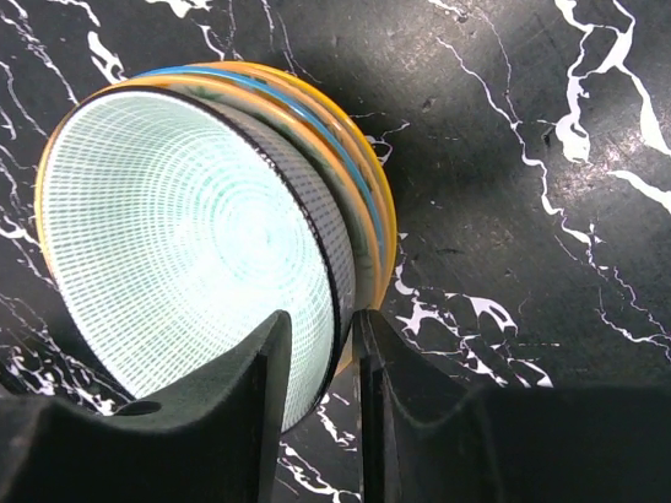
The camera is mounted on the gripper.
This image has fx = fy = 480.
Input: Depth reading at the point at (532, 320)? Roughly is fine.
Output: 9 inches.
Input: Would you say the point at (452, 21) sits under 17 inches away from the camera? True or false?
Output: True.
Input: Estimate the true distance between the point at (487, 81) and the point at (532, 320). Roughly is fine.
Output: 5 inches.
